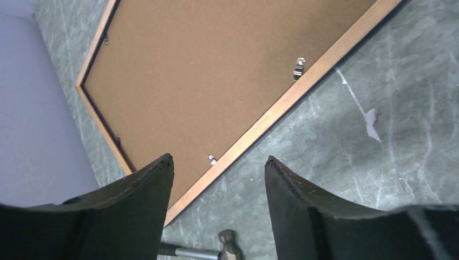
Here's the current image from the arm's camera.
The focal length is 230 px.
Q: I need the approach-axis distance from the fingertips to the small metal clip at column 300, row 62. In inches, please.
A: around 5.4in
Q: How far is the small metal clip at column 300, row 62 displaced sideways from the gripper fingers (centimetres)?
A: right by 8.2cm
